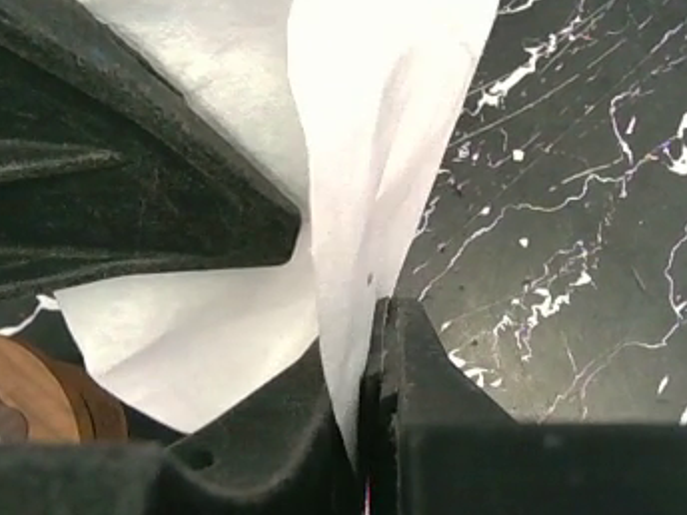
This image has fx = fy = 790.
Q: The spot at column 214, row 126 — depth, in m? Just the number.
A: 0.114
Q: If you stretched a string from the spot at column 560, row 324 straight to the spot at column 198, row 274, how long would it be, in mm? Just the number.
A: 309
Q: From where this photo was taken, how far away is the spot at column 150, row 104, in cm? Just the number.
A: 10.4
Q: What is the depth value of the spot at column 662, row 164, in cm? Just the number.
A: 41.3
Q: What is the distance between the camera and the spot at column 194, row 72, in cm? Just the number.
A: 10.4
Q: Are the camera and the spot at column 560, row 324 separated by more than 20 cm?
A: yes
